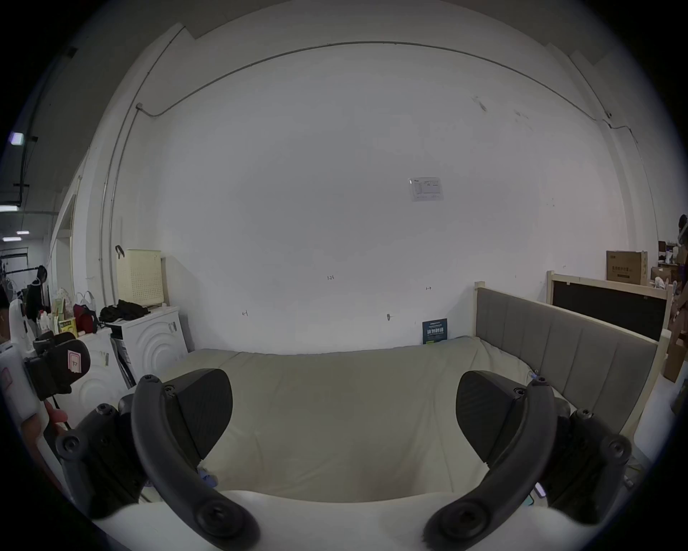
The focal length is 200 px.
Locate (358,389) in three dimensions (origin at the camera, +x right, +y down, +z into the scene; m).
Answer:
(0.064, 0.488, 0.791)

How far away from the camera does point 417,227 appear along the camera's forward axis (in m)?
1.198

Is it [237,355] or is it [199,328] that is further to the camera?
[199,328]

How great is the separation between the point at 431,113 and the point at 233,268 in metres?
1.855

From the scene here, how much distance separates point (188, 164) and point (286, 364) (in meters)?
1.839

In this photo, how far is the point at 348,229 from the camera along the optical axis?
122.8 cm

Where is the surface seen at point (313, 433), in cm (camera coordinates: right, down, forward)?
(-10.1, 52.4, 54.0)

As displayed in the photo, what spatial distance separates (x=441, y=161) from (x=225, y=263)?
5.500ft

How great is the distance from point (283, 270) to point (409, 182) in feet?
3.249

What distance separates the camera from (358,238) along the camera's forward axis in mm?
1227

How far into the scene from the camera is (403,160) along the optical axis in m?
1.170

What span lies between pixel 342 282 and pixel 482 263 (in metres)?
0.962

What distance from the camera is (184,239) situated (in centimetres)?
132.2

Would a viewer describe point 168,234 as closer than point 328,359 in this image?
No

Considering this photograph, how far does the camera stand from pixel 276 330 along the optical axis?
4.281ft

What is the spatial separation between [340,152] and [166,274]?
176.1 cm

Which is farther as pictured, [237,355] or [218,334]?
[218,334]

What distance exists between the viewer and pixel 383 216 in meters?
1.208

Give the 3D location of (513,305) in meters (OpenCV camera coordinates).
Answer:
(0.803, 0.139, 0.738)

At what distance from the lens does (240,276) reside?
51.21 inches

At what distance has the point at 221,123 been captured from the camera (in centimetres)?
123.0
